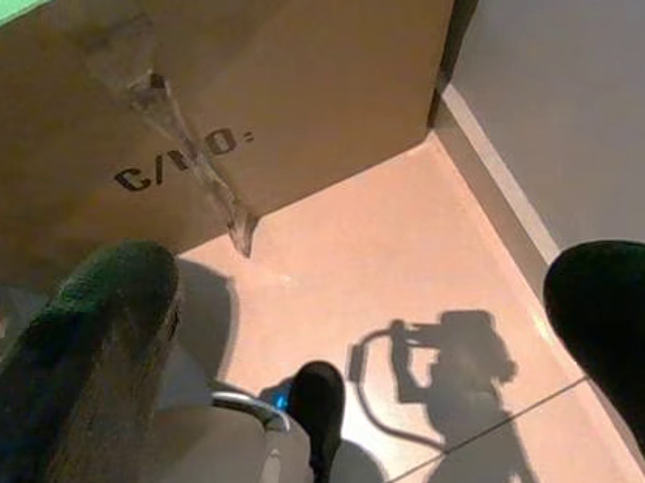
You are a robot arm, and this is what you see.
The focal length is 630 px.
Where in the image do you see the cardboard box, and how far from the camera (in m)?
(219, 50), 0.405 m
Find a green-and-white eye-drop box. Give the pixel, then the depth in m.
not in view
